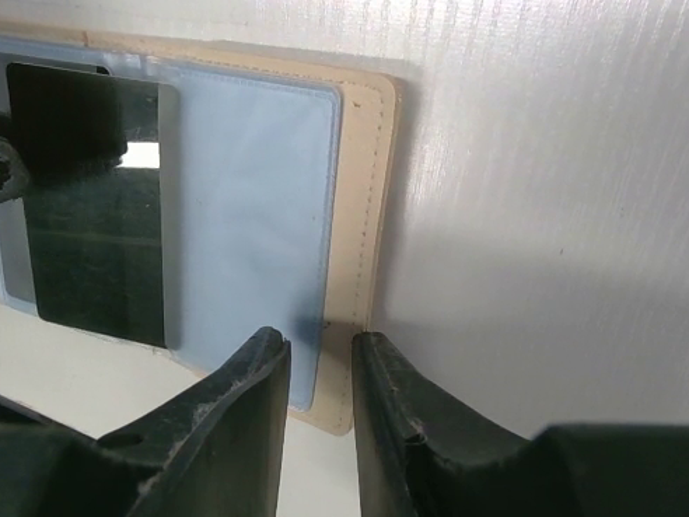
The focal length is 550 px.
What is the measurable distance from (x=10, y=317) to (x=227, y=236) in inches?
5.12

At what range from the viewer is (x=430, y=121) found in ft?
0.443

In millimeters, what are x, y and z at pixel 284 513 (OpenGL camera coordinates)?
(-22, -95, -201)

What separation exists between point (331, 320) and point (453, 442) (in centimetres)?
8.4

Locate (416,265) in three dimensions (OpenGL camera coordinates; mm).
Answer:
(19, -2, -148)

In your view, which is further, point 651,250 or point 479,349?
point 479,349

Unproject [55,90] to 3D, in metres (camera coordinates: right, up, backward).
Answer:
(-0.085, 0.049, -0.160)

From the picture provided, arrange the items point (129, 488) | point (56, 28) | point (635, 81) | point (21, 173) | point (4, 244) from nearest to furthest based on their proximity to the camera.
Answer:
1. point (129, 488)
2. point (635, 81)
3. point (21, 173)
4. point (56, 28)
5. point (4, 244)

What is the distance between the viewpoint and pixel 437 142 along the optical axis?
0.446ft

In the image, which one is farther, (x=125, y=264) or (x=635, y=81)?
(x=125, y=264)

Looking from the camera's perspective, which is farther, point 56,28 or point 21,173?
point 56,28

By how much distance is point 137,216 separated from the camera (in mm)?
166

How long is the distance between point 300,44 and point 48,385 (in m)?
0.185

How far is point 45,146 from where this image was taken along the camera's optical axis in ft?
0.548

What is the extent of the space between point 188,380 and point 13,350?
0.097 metres

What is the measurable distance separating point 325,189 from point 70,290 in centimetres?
10.2

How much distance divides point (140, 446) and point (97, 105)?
0.391 ft

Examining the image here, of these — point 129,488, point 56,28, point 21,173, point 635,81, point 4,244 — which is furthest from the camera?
point 4,244

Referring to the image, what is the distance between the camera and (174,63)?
14.9cm

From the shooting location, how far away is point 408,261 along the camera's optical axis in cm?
14.9

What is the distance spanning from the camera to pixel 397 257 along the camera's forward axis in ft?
0.491

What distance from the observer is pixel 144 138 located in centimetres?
15.6

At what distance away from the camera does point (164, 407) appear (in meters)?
0.089
